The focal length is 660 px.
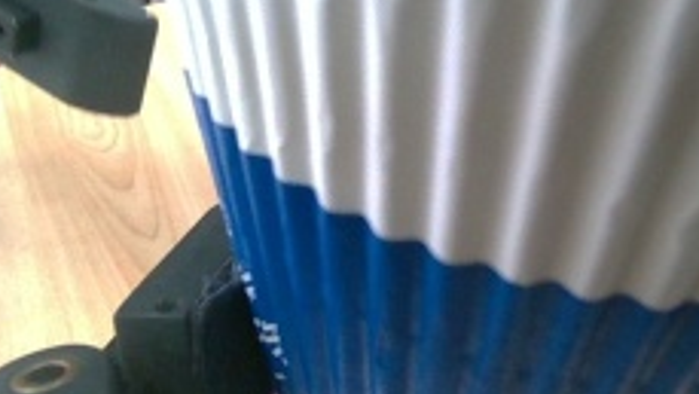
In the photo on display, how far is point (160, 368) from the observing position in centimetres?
7.1

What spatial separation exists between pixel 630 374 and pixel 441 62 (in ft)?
0.099

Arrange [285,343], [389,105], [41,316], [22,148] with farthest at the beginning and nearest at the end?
1. [22,148]
2. [41,316]
3. [285,343]
4. [389,105]

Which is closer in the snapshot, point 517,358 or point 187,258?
point 517,358

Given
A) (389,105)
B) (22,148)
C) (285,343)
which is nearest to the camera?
(389,105)

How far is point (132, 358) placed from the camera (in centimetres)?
7.2

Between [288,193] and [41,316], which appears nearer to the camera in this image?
[288,193]

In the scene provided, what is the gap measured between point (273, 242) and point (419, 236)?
0.56 inches

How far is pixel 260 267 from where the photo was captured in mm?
60

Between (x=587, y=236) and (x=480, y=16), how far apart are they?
1.7 cm

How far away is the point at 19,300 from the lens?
0.837ft

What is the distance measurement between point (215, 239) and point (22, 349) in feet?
0.595

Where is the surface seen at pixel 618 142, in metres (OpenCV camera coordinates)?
(0.016, -0.003, 0.037)

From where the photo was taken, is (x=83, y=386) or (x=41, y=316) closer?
(x=83, y=386)

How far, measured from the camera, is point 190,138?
1.116ft

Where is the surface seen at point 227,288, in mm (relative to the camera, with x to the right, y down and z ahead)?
(-13, 10, 75)

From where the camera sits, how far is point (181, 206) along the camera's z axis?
29.5 cm

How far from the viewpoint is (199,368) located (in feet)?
0.231

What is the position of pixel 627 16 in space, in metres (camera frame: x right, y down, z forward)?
(0.014, -0.009, 0.033)

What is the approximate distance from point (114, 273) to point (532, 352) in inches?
9.27

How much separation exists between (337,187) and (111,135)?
32.1 centimetres

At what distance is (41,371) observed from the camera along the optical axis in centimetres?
7.0

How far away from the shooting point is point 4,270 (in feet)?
0.884
